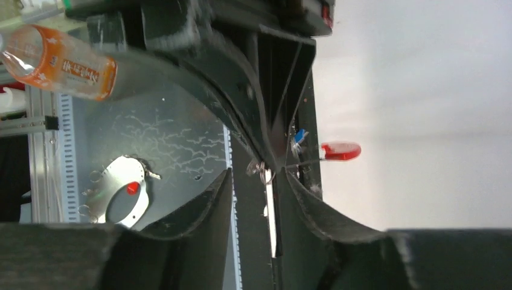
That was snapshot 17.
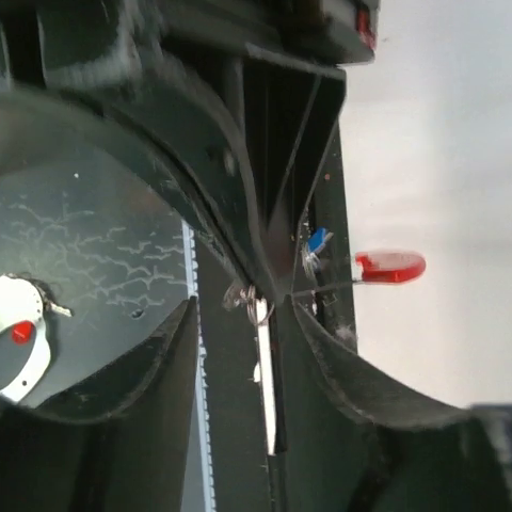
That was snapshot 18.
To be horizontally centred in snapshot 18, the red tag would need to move right.
